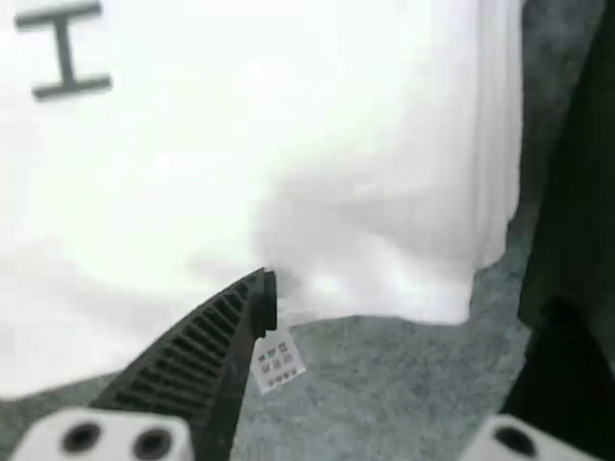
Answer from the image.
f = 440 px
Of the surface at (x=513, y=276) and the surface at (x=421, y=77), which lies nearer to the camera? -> The surface at (x=421, y=77)
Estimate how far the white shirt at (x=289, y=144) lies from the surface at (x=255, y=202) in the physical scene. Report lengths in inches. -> 0.8 inches
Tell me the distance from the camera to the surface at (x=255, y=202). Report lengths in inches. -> 4.9 inches
